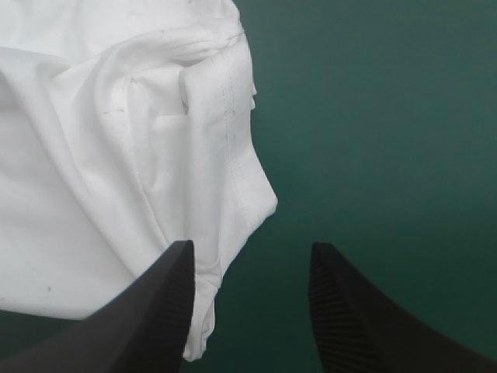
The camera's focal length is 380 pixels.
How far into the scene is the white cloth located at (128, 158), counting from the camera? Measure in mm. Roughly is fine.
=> 221 mm or so.
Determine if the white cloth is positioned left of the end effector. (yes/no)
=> yes
